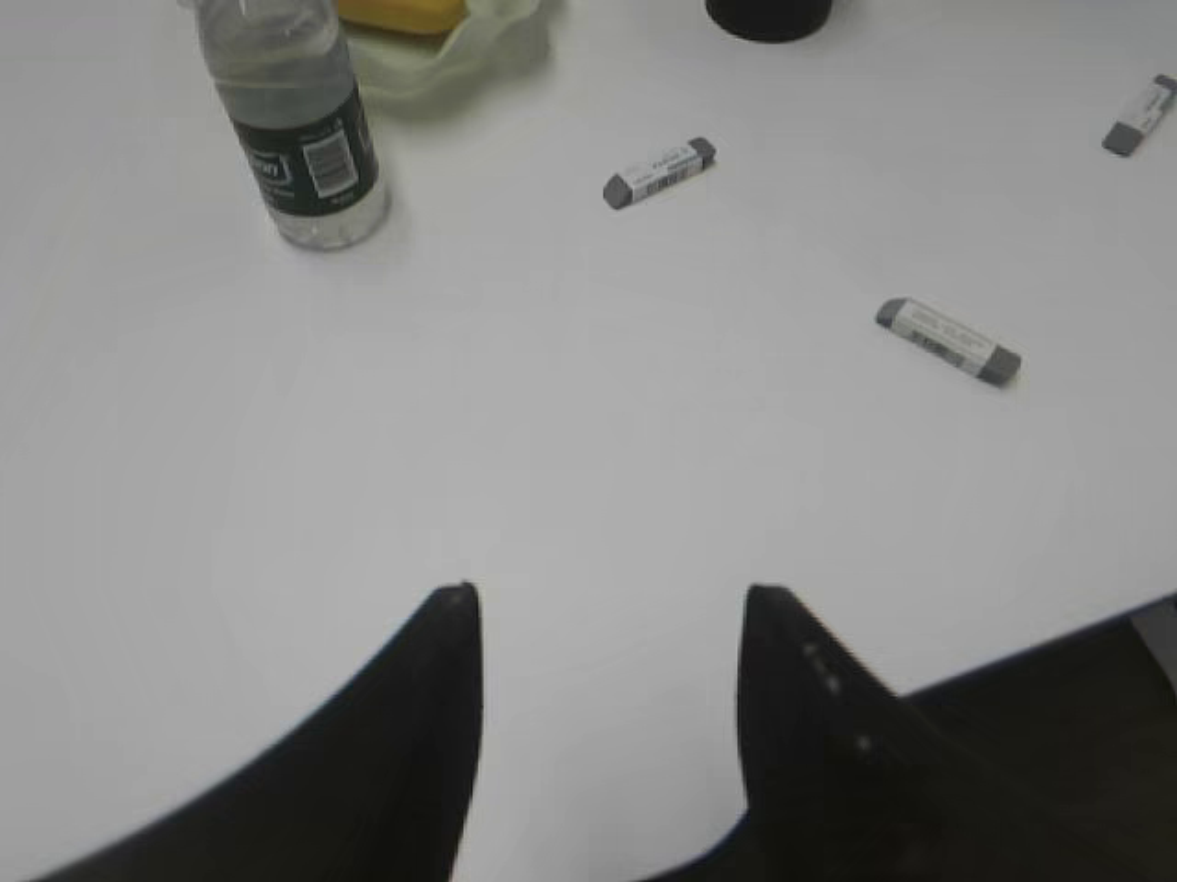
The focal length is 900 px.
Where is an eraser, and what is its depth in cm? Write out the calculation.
Location: (916, 322)
Opposite edges: (884, 304), (1013, 375)
Apparent span = √((1013 - 884)² + (375 - 304)²) = 147 px
Real span ≈ 6.4 cm
Depth = focal length × real span / apparent span = 900 × 6.4 / 147 = 39.2 cm
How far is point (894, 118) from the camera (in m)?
0.51
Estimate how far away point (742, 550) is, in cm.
36.8
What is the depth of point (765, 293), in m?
0.44
